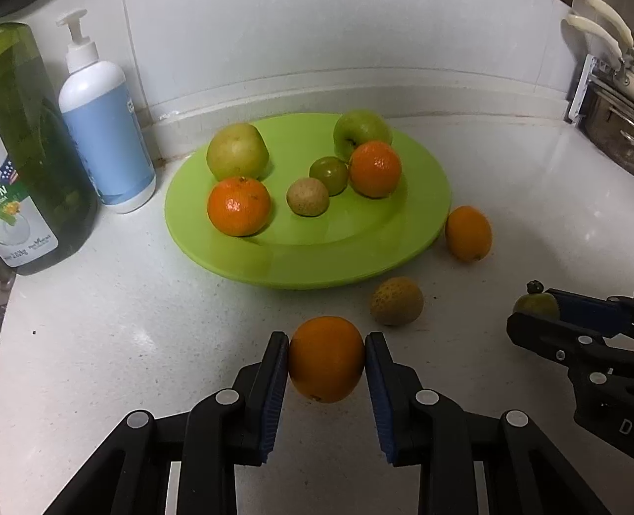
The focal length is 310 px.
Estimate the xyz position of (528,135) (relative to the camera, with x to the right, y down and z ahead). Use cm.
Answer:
(31.1, -18.3, 34.3)

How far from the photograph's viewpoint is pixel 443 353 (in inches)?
5.83

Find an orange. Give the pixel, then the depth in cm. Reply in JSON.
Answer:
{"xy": [326, 358], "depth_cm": 10.6}

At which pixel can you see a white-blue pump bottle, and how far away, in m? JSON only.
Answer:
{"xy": [105, 125], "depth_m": 0.172}

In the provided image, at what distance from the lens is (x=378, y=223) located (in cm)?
20.4

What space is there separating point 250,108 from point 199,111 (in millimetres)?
54

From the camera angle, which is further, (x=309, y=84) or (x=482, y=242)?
(x=309, y=84)

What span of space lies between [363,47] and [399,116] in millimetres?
101

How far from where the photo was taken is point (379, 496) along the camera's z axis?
102 millimetres

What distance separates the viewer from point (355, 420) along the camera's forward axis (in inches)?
5.03

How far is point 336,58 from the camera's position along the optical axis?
282 millimetres

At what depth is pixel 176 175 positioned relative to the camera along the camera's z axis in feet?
0.757

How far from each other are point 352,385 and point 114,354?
144mm

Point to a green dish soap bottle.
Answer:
(9, 150)

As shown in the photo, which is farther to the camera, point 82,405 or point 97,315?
point 97,315

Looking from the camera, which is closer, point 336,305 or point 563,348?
point 563,348

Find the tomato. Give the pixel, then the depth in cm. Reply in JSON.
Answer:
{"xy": [535, 304], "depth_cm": 12.7}

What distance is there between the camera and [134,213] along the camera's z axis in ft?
0.774

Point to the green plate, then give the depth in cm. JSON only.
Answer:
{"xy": [310, 249], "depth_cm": 18.6}

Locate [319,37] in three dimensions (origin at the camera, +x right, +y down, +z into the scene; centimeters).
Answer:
(0.1, -23.1, 25.8)

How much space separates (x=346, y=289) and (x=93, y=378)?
0.552 feet

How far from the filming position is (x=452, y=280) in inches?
7.09
